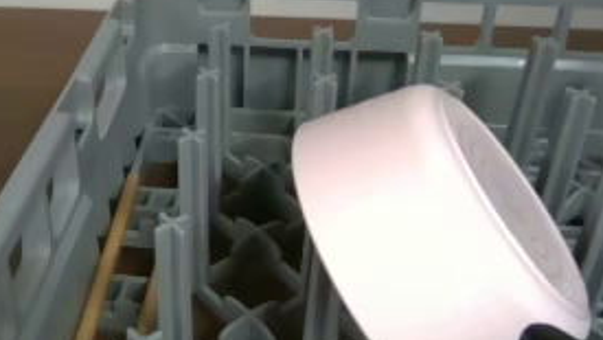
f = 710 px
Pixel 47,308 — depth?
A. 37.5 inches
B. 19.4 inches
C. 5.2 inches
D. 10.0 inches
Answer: D
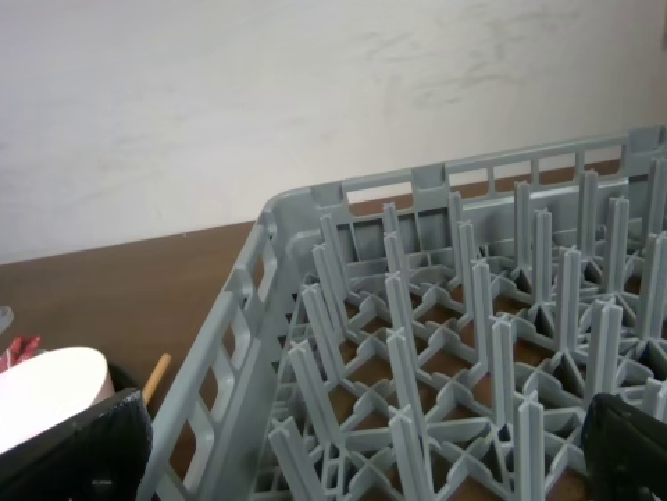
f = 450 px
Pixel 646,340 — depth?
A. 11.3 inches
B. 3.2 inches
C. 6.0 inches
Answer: A
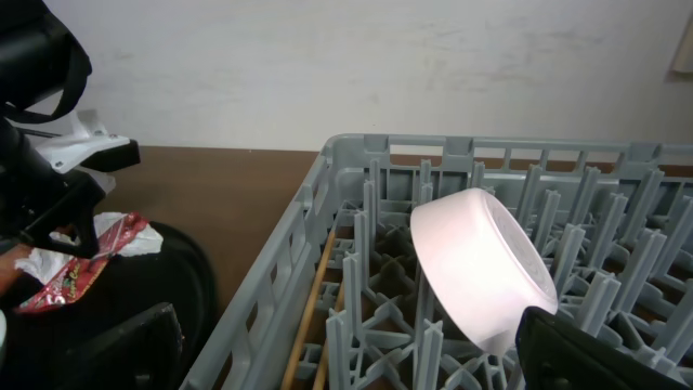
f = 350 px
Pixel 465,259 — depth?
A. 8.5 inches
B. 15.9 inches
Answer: A
